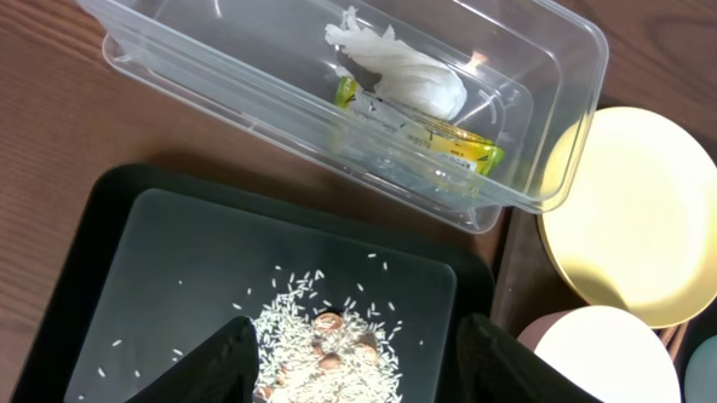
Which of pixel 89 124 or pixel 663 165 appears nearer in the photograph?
pixel 89 124

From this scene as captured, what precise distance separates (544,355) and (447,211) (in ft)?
0.399

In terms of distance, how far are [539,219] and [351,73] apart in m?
0.192

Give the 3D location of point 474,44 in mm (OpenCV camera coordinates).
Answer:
(91, -125, 310)

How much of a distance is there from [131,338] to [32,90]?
0.193 m

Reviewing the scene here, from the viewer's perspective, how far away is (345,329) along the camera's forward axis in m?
0.288

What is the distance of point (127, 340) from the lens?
0.263 m

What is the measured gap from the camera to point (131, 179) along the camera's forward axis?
26.0 cm

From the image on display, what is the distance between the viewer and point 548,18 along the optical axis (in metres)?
0.252

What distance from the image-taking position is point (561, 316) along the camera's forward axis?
0.278 metres

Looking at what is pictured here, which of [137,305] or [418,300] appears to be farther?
[418,300]

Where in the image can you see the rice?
[333, 349]

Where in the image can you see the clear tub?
(545, 160)

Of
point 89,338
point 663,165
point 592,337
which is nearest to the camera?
point 89,338

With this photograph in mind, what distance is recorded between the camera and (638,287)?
13.23 inches

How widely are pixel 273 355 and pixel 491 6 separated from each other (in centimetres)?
28.4

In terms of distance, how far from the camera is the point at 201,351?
7.4cm

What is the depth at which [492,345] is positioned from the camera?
74 millimetres

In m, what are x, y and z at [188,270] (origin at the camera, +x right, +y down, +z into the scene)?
(-0.121, 0.049, 0.277)
